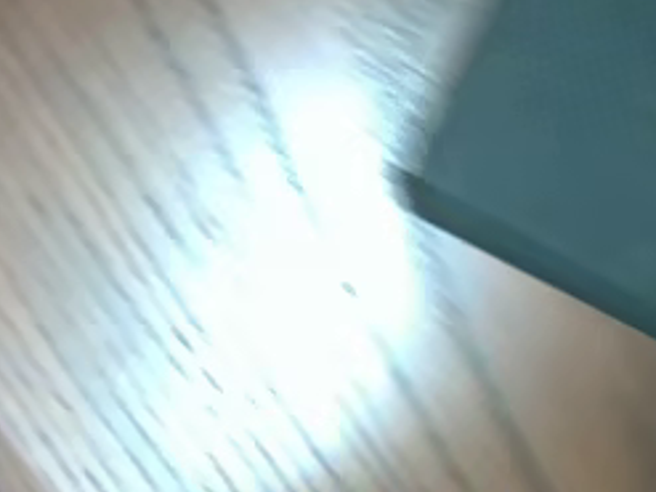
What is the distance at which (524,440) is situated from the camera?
170 millimetres

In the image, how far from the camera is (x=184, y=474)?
205 millimetres

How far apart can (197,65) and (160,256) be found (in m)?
0.042

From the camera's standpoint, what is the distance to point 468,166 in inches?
6.41

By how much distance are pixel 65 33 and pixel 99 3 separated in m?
0.010

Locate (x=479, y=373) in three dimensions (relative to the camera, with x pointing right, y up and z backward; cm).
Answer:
(3.1, -2.6, -17.1)

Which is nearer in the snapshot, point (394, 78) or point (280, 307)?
point (394, 78)

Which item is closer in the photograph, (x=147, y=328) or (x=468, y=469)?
(x=468, y=469)

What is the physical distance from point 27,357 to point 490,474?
0.111m

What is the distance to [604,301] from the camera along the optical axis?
0.517 feet

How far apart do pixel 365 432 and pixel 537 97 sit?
0.079 meters

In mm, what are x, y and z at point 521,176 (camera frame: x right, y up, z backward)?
(37, 13, -159)

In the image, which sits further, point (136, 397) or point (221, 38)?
point (136, 397)

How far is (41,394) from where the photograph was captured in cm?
21.6

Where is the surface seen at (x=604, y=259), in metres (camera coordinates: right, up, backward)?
(0.052, -0.002, -0.156)

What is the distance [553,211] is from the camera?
6.21 inches

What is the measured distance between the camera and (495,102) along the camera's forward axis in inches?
6.23

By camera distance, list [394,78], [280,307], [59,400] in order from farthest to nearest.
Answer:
1. [59,400]
2. [280,307]
3. [394,78]

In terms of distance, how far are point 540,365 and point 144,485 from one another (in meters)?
0.100

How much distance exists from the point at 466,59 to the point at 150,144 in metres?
0.070

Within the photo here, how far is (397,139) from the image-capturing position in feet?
0.550

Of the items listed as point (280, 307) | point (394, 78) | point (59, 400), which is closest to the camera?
point (394, 78)

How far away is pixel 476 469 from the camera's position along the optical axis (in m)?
0.175
